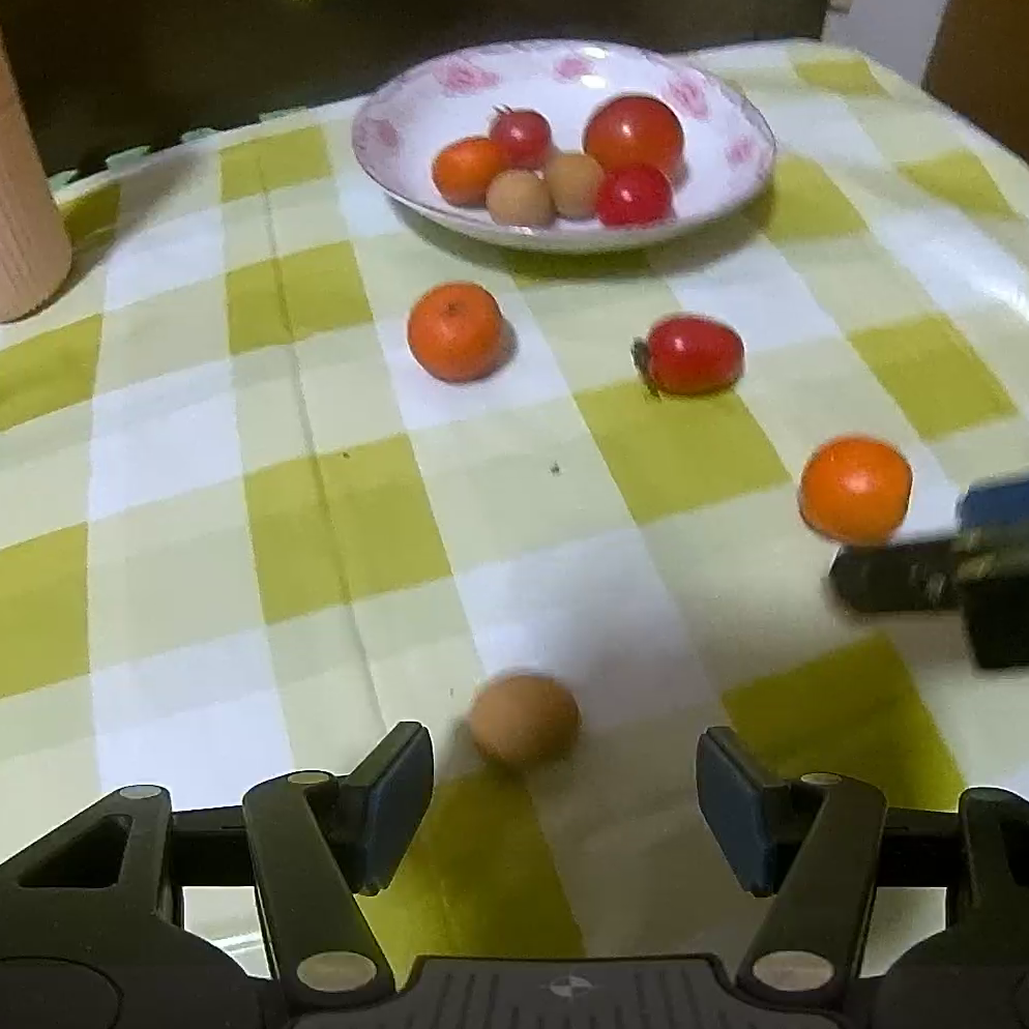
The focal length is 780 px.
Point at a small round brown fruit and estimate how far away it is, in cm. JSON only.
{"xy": [522, 716], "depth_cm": 18.7}
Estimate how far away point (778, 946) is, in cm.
6.3
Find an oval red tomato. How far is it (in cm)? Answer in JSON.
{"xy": [688, 352], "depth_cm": 24.7}
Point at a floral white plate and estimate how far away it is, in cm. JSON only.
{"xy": [447, 99], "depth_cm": 33.3}
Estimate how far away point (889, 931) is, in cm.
17.2
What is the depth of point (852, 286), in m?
0.298
